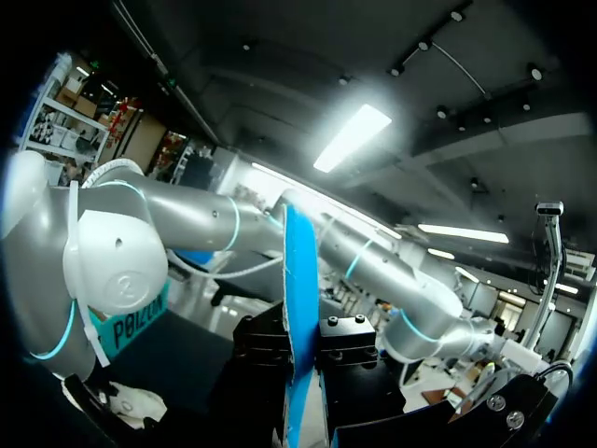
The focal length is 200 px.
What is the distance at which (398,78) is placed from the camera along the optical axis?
1508 mm

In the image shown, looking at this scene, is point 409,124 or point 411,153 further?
point 411,153

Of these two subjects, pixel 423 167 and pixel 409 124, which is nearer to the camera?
pixel 409 124

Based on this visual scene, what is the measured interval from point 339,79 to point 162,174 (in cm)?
430.5

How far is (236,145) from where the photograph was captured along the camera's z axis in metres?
4.804

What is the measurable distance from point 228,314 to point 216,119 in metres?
4.534

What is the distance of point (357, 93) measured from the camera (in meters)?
2.060

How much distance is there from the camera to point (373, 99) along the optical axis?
202.0cm

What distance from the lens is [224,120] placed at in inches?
163.59

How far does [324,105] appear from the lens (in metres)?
2.579

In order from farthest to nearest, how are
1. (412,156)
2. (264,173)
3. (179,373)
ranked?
(264,173) → (412,156) → (179,373)

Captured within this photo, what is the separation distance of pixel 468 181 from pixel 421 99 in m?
1.691

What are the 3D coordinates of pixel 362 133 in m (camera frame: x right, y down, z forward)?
(0.602, -0.992, 1.816)

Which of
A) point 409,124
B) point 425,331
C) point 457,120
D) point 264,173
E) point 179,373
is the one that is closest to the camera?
point 425,331

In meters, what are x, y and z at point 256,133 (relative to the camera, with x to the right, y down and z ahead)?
(-1.163, -2.374, 4.344)

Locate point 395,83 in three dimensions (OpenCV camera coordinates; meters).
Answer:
(1.027, -1.655, 1.603)

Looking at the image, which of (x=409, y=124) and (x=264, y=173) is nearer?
(x=409, y=124)

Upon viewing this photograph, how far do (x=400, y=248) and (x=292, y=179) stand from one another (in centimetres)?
363.1

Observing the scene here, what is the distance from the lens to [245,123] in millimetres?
4081

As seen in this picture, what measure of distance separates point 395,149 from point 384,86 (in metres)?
1.133

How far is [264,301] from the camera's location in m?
1.377

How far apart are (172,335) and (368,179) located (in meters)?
3.812

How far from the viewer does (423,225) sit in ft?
13.882
